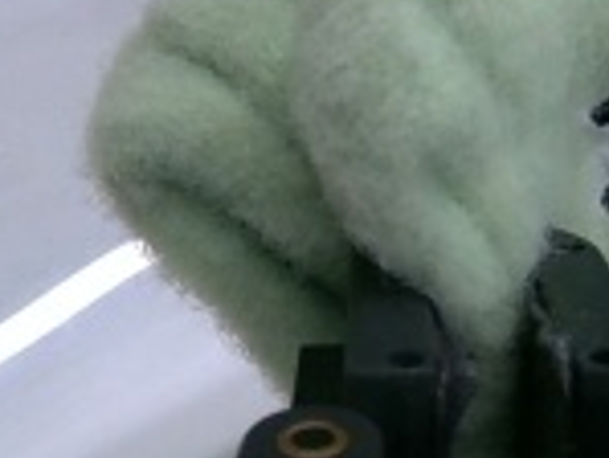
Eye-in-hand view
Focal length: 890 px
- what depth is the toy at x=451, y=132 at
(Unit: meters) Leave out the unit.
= 0.082
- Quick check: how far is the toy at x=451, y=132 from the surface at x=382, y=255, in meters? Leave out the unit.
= 0.015
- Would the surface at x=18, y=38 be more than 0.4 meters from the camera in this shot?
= No.
